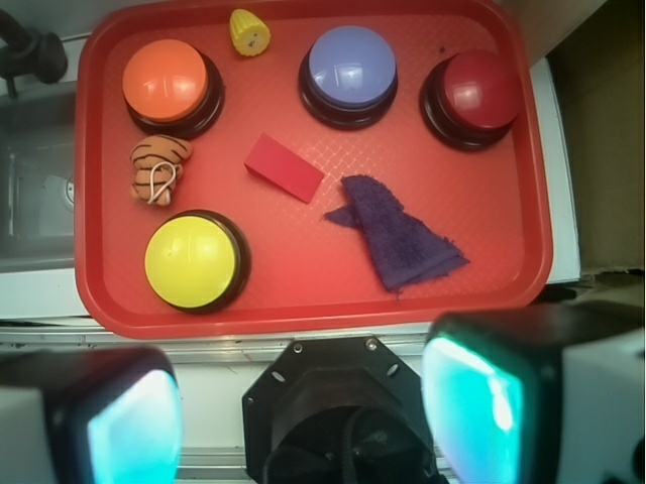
Find the real distance, not the image one, between the purple button near [350, 70] and the rag near [397, 231]. 5.5 inches
What is the distance between the camera and the purple button near [350, 70]? 10.7 inches
Check whether the width of the purple button near [350, 70] is under 2 inches. Write 1 for yes and 0 for no. 0
Estimate the distance from the camera to the rag near [397, 231]. 11.4 inches
